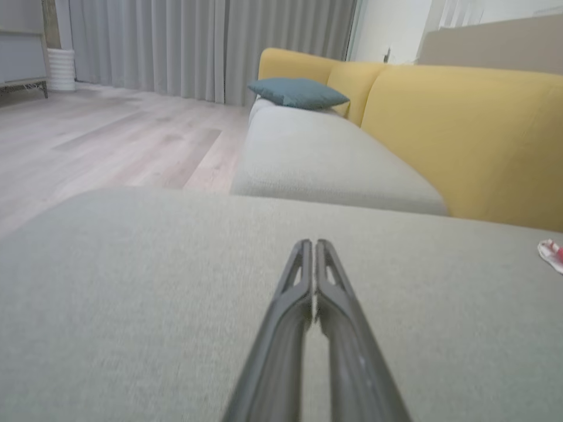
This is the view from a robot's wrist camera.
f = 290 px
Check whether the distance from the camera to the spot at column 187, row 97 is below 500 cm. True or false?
true

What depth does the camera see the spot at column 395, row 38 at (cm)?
about 203 cm

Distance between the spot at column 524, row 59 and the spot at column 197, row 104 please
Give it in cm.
about 300 cm

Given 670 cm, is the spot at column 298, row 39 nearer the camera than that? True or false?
true

